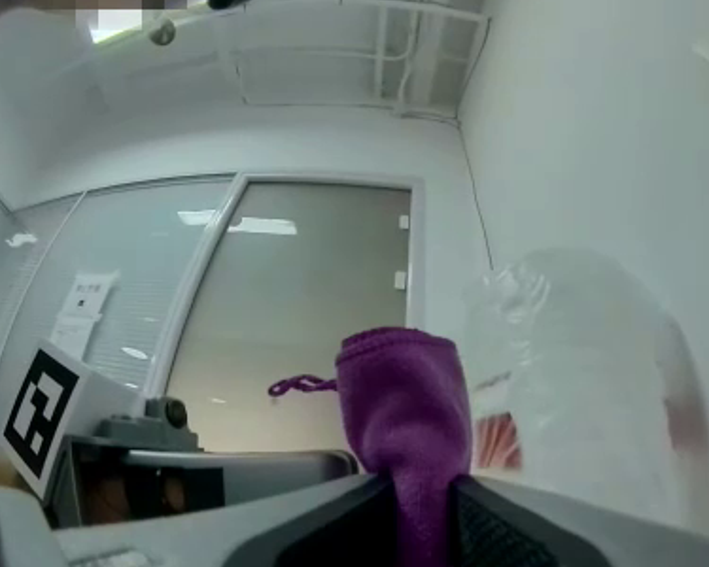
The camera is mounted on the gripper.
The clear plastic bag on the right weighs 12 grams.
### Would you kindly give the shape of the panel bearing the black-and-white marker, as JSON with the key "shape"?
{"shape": "square"}

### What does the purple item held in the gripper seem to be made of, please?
Soft fabric

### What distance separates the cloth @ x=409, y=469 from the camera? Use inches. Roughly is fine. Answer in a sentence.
It's roughly 3 inches from the lens.

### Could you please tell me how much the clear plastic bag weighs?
12 grams

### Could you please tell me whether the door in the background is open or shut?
The door is shut.

